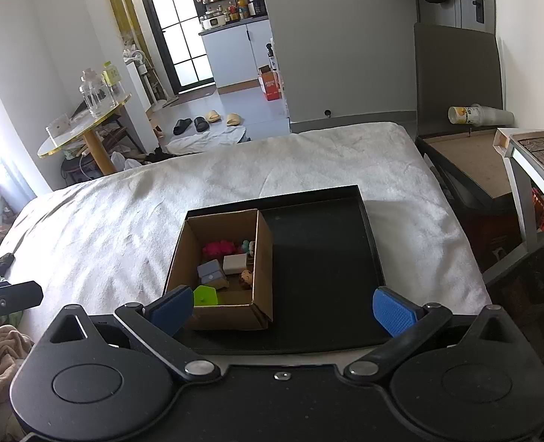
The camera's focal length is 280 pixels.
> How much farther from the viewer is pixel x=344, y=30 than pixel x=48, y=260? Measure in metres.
0.62
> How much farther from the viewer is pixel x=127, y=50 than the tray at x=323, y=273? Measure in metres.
2.17
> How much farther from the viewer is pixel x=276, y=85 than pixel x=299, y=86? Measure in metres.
0.66
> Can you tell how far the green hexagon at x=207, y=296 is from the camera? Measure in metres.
0.46
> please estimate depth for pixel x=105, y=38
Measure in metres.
1.45
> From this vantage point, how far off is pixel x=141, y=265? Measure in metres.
0.64
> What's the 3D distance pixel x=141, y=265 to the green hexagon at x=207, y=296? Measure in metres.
0.28
